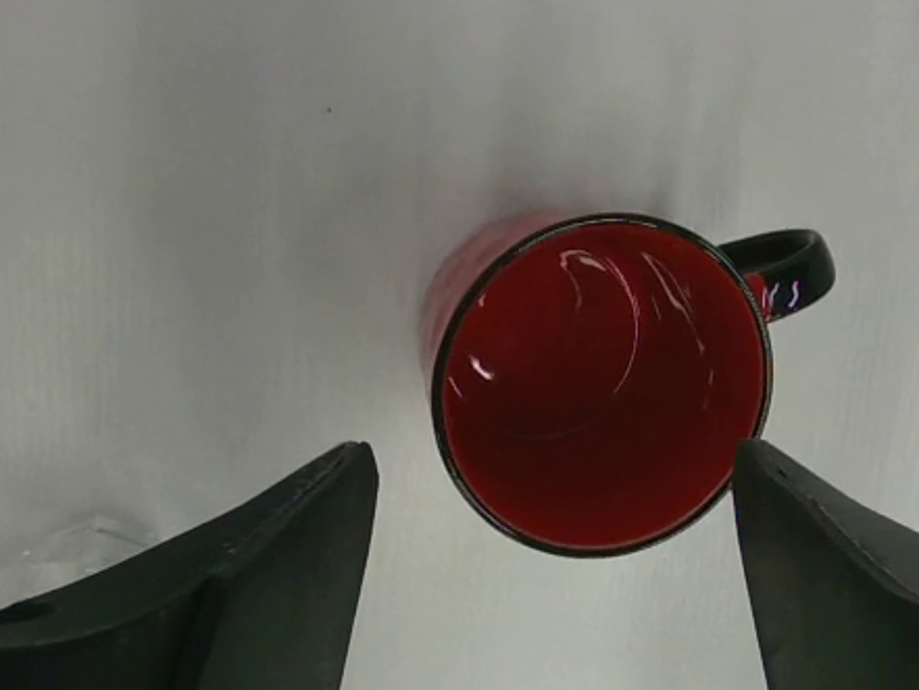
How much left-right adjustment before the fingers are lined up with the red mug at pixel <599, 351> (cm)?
1.6 cm to the right.
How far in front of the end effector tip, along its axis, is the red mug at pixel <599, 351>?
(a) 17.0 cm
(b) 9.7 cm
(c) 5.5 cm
(b)
